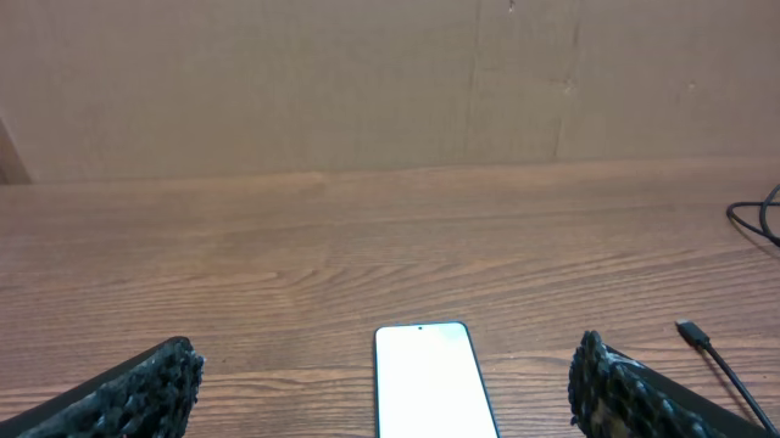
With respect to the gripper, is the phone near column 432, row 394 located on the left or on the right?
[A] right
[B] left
A
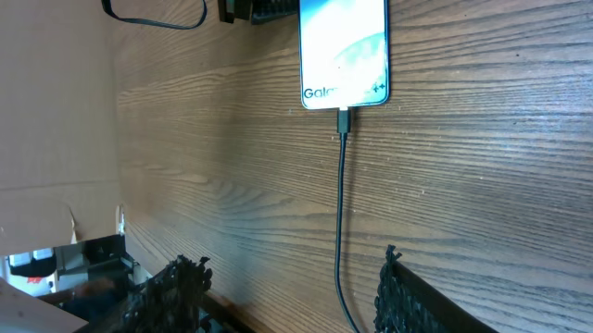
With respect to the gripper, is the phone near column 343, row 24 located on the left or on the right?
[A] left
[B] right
B
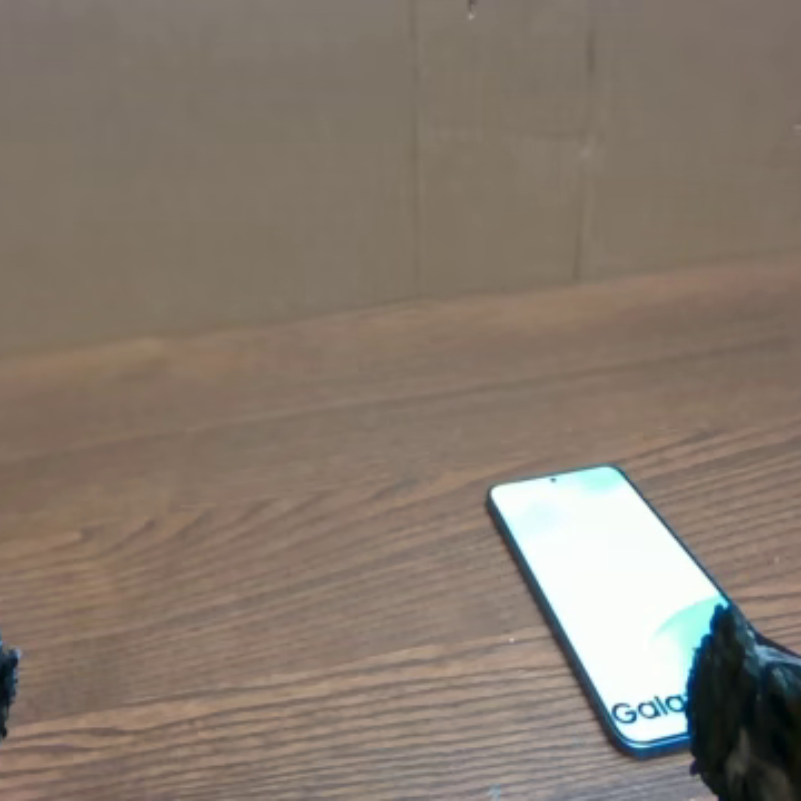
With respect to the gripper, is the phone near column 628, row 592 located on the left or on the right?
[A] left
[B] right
B
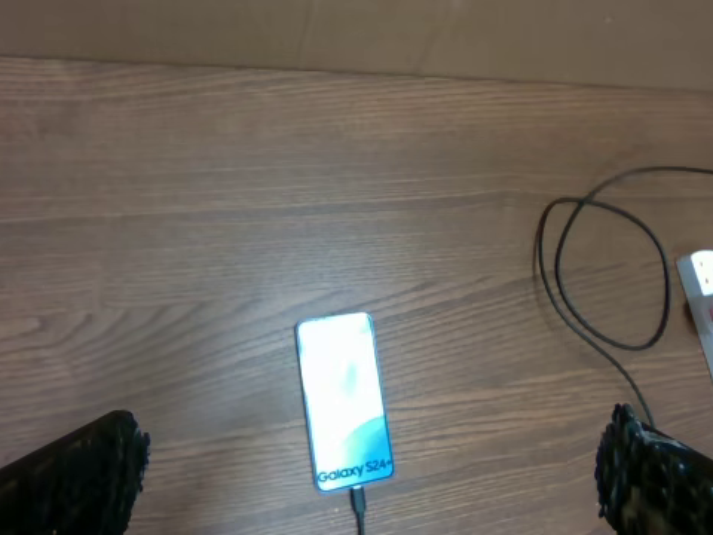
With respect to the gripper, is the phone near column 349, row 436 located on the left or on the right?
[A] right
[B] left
B
